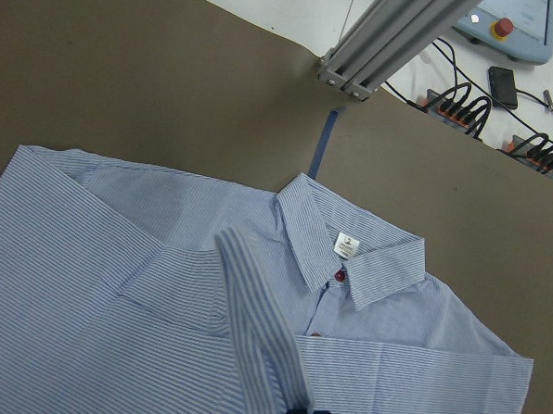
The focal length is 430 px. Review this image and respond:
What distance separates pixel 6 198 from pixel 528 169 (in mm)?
615

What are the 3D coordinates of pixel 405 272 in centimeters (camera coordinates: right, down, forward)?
(14.3, 7.3, 47.6)

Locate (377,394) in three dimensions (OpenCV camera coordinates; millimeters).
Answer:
(104, 193, 445)

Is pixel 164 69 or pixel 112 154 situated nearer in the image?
pixel 112 154

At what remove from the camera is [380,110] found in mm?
521

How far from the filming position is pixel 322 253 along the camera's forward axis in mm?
456

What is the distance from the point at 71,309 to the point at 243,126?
24.0 cm

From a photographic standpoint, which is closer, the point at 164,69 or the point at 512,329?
the point at 164,69

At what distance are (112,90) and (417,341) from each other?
413 mm

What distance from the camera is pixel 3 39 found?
39.9 centimetres

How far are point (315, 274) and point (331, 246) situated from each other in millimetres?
40

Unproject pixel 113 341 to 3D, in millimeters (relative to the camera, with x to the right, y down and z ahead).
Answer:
(-140, 116, 374)

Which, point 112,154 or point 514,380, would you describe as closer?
point 112,154

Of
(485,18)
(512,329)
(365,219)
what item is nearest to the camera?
(365,219)

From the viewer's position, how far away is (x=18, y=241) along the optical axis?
36.9cm

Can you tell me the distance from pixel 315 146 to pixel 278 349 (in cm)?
34.4

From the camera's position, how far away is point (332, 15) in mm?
650

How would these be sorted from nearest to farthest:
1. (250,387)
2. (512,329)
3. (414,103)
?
(250,387) < (512,329) < (414,103)

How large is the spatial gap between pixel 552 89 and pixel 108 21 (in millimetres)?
761

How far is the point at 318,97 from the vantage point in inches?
19.48

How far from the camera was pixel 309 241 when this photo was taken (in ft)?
1.49

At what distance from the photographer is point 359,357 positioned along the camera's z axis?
44.6cm

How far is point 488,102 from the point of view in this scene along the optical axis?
0.59 meters
